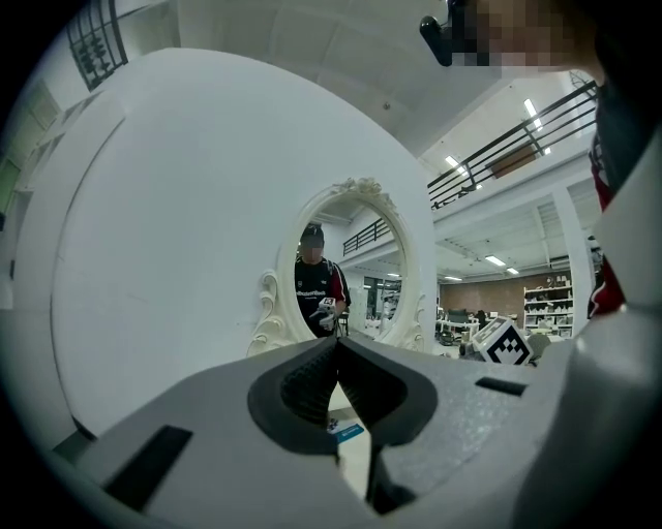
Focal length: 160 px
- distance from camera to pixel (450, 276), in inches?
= 189.2
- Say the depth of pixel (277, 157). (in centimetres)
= 48.4
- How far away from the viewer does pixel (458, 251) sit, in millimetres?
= 3372
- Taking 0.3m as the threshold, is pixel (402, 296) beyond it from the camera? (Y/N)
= Y
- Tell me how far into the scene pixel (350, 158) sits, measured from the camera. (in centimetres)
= 61.1
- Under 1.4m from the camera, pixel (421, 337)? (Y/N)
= Y
